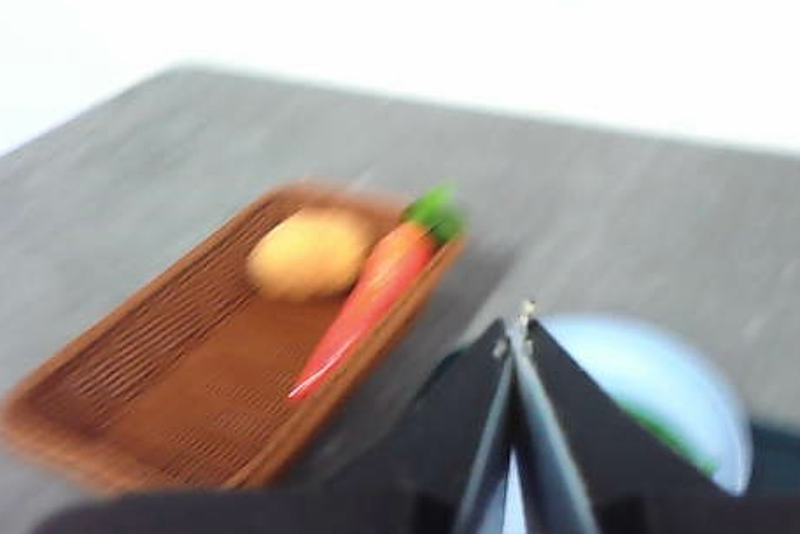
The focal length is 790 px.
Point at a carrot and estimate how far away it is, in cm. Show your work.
Location: (401, 254)
Endpoints: (303, 368), (446, 205)
Size in pixels = √((446 − 303)² + (368 − 205)²) = 217 px
Physical size ≈ 15.4 cm
Distance = focal length × physical size / size in pixels = 790 × 15.4 / 217 = 56.1 cm
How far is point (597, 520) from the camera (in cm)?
7.2
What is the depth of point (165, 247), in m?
0.72
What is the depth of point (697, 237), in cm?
67.9
